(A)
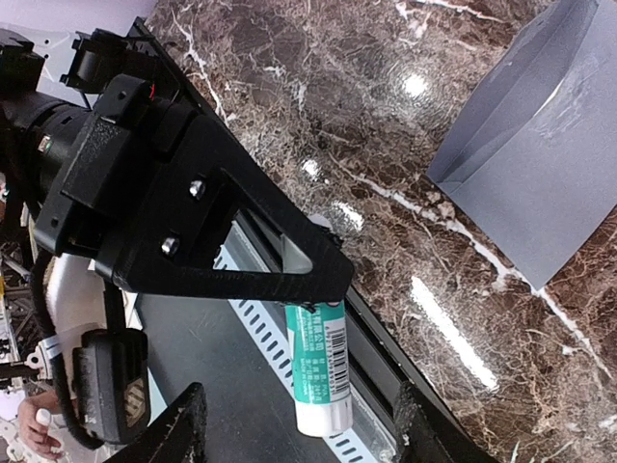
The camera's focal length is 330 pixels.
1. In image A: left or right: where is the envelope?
right
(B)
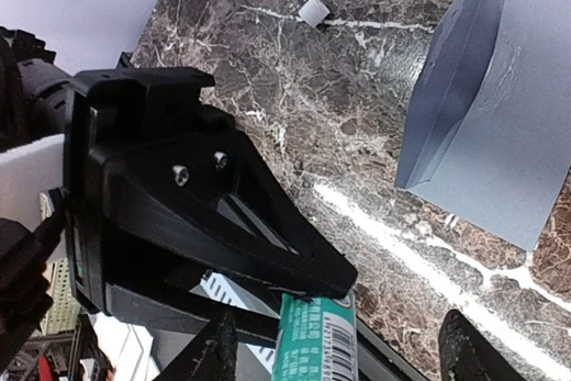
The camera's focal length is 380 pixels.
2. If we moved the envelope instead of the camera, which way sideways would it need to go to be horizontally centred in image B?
left
